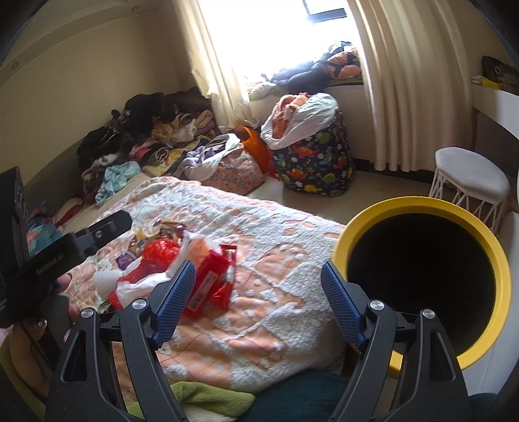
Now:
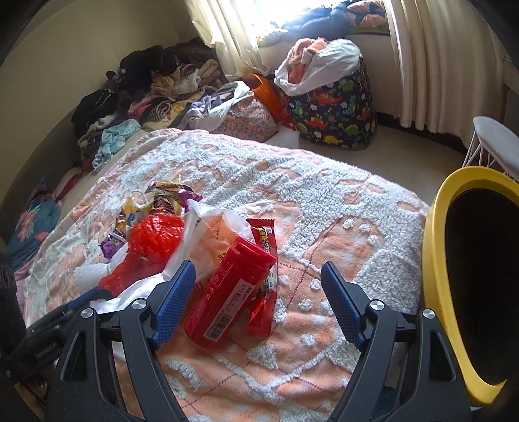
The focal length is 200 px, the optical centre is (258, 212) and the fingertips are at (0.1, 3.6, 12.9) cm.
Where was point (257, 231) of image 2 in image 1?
[225, 251]
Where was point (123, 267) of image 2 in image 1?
[137, 271]
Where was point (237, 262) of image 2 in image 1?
[209, 262]
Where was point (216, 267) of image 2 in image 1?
[198, 266]
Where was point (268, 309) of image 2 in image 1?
[227, 294]
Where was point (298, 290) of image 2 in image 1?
[246, 284]
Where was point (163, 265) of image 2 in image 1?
[165, 269]
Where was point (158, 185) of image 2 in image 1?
[162, 222]
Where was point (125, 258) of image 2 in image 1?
[139, 265]
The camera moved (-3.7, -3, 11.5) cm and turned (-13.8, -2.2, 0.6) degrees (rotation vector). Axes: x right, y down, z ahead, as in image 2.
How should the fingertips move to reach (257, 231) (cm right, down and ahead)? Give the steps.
Match in image 1: (225, 251)
Lens distortion: small
Without the rotation = (225, 251) rotated by (13.8, 2.2, -0.6) degrees = (234, 203)
Parallax in y = 203 - 231 = -28 px
Pixels from centre = 203 - 212 = -9 px
Depth = (focal length * move down - pixels from centre * move ahead) / parallax = (200 * (-3) - (-9) * 11.5) / (-28) = (-600 - (-103.5)) / (-28) = -496.5 / (-28) = 17.7 cm
Right of the camera = (x - centre x) * depth / focal length = (257 - 258) * 17.7 / 200 = -0.1 cm
Down from the camera = (y - centre y) * depth / focal length = (231 - 212) * 17.7 / 200 = 1.7 cm
From the fingertips = (right, down, depth) - fingertips = (-0.1, 1.7, 17.7) - (0.1, 3.6, 12.9) = (-0.2, -1.9, 4.8) cm
Would the fingertips close on that exact spot? no
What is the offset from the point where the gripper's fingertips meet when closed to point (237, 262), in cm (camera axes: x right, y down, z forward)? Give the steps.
Match in image 1: (209, 262)
Lens distortion: small
Without the rotation = (209, 262) rotated by (13.8, 2.2, -0.6) degrees = (219, 213)
Parallax in y = 213 - 262 = -49 px
Pixels from centre = 213 - 212 = 1 px
Depth = (focal length * move down - pixels from centre * move ahead) / parallax = (200 * (-3) - 1 * 11.5) / (-49) = (-600 - 11.5) / (-49) = -611.5 / (-49) = 12.5 cm
Right of the camera = (x - centre x) * depth / focal length = (237 - 258) * 12.5 / 200 = -1.3 cm
Down from the camera = (y - centre y) * depth / focal length = (262 - 212) * 12.5 / 200 = 3.1 cm
From the fingertips = (right, down, depth) - fingertips = (-1.3, 3.1, 12.5) - (0.1, 3.6, 12.9) = (-1.4, -0.5, -0.4) cm
Would the fingertips close on that exact spot? yes
